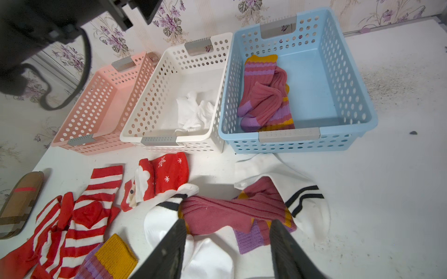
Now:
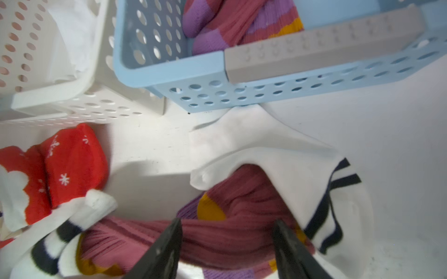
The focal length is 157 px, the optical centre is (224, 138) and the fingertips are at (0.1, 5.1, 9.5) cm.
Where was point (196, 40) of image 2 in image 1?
[243, 119]
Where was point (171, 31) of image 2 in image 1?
[233, 115]
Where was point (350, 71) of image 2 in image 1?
[312, 143]
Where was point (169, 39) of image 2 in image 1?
[232, 119]
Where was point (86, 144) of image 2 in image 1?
[178, 163]
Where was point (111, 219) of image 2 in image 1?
[197, 196]
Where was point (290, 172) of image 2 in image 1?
[282, 182]
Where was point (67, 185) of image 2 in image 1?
[168, 182]
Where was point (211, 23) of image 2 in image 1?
[252, 113]
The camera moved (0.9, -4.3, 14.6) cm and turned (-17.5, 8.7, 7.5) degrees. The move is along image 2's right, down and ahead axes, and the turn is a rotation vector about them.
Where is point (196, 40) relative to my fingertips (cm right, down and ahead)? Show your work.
Same point in image 1: (243, 119)
Lens distortion: small, but non-square pixels can throw off triangulation
Depth ≈ 16.0 cm
Right of the camera ≈ -2.9 cm
Down from the camera ≈ -9.3 cm
Offset = (right, down, depth) - fingertips = (-2.9, -9.3, 16.0) - (0.1, 5.1, 9.5) = (-3.0, -14.4, 6.5) cm
Is that point where the fingertips would close? no
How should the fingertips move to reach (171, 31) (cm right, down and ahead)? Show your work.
Same point in image 1: (233, 115)
Lens distortion: small
Without the rotation = (233, 115) rotated by (17.5, -8.7, -7.5) degrees = (202, 62)
Parallax in x = 202 - 171 = 31 px
Pixels from centre = 202 - 224 = -22 px
Depth = (focal length * move right - pixels from centre * move ahead) / parallax = (157 * 0.9 - (-22) * 14.6) / 31 = (141.3 - (-321.2)) / 31 = 462.5 / 31 = 14.9 cm
Right of the camera ≈ -5.1 cm
Down from the camera ≈ -9.5 cm
Offset = (right, down, depth) - fingertips = (-5.1, -9.5, 14.9) - (0.1, 5.1, 9.5) = (-5.2, -14.6, 5.4) cm
Is that point where the fingertips would close? no
